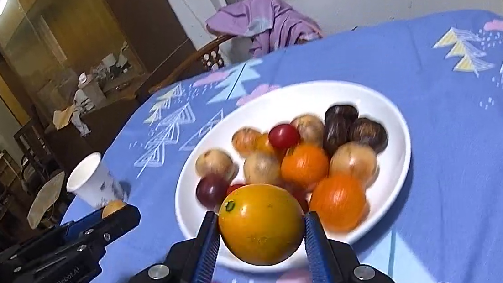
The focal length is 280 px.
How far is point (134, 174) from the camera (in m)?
0.45
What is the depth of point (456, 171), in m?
0.22
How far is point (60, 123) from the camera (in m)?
1.36
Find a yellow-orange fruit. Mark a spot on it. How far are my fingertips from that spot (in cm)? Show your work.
Where the fingertips would meet: at (265, 226), depth ≈ 12.9 cm
Yellow-orange fruit: at (261, 230), depth ≈ 10.6 cm
Forward = object depth - fingertip depth = 10.6 - 12.9 = -2.3 cm
Right of the fingertips ≈ -0.2 cm
Down from the fingertips ≈ -0.5 cm
Total distance = √(forward² + right² + down²) = √((-2.3)² + (-0.2)² + (-0.5)²) = 2.4 cm
